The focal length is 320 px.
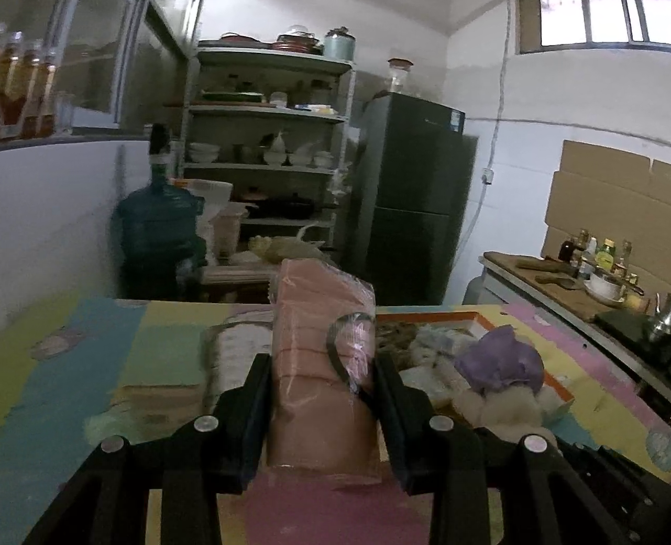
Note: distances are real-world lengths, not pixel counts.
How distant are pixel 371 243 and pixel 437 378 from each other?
1.71 metres

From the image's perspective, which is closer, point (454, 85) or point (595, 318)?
point (595, 318)

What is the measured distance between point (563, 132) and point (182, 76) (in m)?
2.34

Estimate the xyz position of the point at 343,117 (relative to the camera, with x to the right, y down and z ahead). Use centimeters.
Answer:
(5.4, -96.2, 183.3)

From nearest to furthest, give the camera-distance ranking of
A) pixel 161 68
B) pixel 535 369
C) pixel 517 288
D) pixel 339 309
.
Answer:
1. pixel 339 309
2. pixel 535 369
3. pixel 517 288
4. pixel 161 68

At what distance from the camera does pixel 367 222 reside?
2.02 metres

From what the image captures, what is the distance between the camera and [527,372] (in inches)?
6.11

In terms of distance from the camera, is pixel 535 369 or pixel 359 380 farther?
pixel 535 369

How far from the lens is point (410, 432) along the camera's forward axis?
7.7 centimetres

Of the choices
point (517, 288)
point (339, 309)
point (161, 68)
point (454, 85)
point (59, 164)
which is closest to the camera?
point (339, 309)

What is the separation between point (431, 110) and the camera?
5.674 ft

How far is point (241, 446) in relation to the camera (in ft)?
0.24

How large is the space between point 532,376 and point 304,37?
2139 mm

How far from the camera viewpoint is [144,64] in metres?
1.05

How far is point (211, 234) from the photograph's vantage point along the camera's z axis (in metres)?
1.30

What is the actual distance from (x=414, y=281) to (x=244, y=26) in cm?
221.2

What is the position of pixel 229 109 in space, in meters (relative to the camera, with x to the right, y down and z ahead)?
(-0.614, -0.958, 1.636)

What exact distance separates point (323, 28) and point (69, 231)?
221.5 cm

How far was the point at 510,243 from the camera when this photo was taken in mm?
1761

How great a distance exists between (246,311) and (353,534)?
349 mm

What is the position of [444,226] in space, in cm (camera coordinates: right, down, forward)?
(75.9, -31.6, 212.6)

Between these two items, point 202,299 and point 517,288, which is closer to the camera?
point 202,299

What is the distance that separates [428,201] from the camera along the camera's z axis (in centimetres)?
200.1
